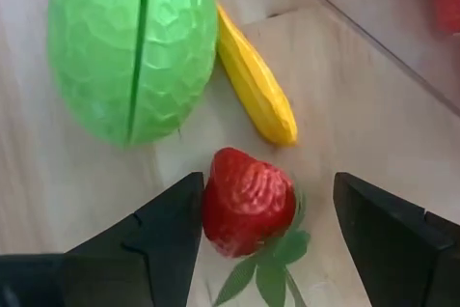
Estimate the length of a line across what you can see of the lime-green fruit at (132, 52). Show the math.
Actual span ≈ 4.6 cm
Endpoints: (48, 52), (215, 52)
Span in pixels = 215 − 48 = 167 px
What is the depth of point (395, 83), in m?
0.120
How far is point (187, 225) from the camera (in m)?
0.080
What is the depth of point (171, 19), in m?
0.079
